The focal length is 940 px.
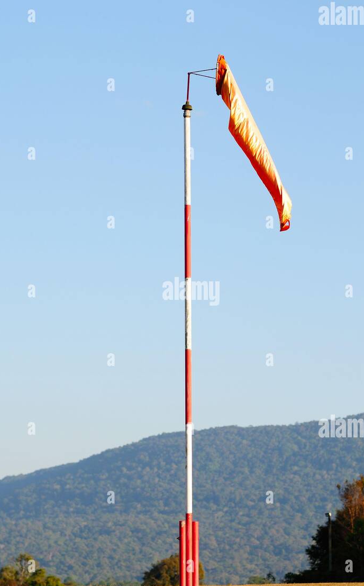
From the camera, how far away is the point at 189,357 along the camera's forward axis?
2032 centimetres

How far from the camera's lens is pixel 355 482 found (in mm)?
77124

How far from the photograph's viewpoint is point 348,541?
59.5 meters

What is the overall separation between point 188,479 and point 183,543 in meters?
1.35

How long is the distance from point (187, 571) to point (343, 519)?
2070 inches

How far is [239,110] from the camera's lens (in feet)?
71.0

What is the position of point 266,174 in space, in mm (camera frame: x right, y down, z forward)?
(1979, -2783, 22104)

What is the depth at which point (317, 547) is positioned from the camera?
65.2 meters

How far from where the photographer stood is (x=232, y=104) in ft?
70.5

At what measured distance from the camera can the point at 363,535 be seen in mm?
58905

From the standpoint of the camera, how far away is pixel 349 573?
2194 inches

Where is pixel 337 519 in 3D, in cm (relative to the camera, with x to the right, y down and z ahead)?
(1169, 1696, 7005)

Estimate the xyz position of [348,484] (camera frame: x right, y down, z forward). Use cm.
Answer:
(1356, 1559, 7620)

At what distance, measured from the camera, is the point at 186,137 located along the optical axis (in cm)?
2116
